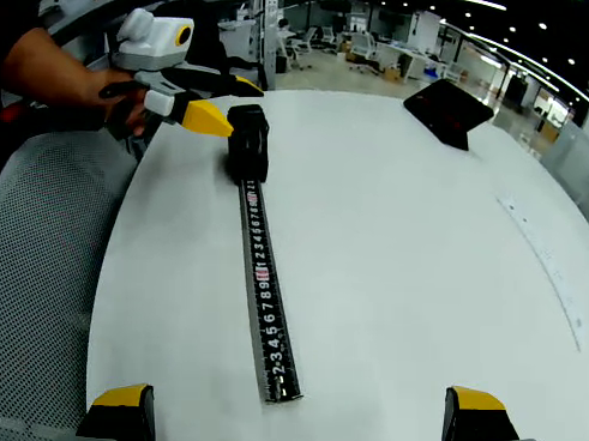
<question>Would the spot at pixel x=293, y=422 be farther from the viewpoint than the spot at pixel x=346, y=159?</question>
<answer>No</answer>
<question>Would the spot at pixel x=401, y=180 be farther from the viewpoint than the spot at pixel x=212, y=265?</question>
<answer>Yes</answer>
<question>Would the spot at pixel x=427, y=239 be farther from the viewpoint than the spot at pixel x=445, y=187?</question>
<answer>No</answer>
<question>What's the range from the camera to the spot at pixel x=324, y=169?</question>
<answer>Roughly 32.7 cm</answer>
